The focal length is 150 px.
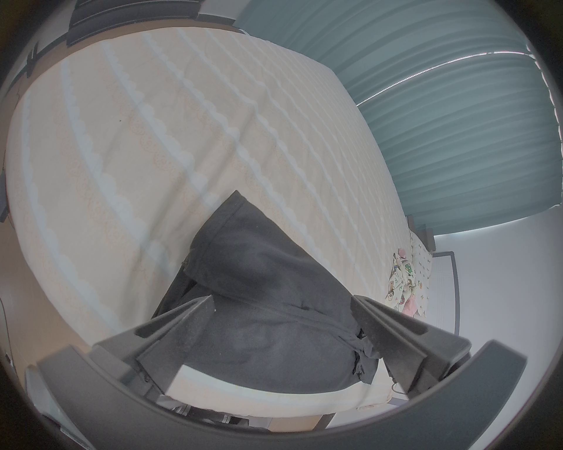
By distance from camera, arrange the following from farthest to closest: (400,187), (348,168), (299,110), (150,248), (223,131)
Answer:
(400,187) → (348,168) → (299,110) → (223,131) → (150,248)

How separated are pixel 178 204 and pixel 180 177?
0.028 meters

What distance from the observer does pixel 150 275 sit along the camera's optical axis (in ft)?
0.345

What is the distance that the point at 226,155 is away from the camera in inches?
6.77

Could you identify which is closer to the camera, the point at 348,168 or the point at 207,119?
the point at 207,119

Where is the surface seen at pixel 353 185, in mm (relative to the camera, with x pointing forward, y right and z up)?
(405, 208, 115)

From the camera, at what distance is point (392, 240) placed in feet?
2.082

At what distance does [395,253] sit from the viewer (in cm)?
62.0

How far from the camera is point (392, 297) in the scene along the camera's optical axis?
0.483m

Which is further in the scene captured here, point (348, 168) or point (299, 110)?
point (348, 168)

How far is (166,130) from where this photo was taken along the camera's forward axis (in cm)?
12.7

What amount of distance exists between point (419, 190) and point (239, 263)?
6.185 ft

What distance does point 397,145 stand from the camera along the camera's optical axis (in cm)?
110.2

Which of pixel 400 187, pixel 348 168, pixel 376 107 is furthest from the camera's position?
pixel 400 187

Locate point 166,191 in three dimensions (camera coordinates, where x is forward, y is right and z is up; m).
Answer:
(0.125, -0.111, 0.033)

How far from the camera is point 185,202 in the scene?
13.6 centimetres

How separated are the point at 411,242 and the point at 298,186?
1500 mm

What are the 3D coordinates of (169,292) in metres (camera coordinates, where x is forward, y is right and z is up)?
(0.111, -0.099, -0.060)

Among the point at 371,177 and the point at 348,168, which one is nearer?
the point at 348,168

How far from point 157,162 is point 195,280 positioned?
123 millimetres

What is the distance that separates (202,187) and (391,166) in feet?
5.638

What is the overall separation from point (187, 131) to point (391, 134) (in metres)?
1.615

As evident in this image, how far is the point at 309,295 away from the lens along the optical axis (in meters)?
0.212
